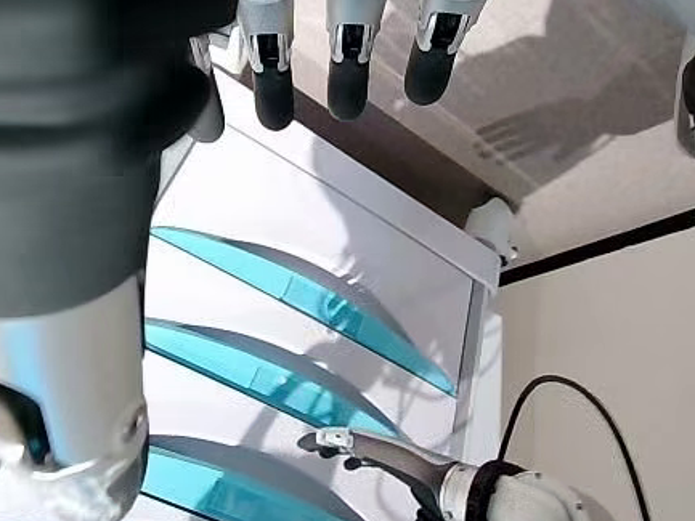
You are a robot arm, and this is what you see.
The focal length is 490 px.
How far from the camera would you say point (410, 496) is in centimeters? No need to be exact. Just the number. 64
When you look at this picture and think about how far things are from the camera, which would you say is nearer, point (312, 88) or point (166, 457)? point (166, 457)
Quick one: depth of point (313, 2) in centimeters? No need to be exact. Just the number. 74
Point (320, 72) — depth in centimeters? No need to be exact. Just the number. 83
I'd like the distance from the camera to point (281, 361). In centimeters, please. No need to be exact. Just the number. 59
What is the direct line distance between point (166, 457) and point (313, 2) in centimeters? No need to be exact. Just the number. 66
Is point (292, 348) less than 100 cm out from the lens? yes
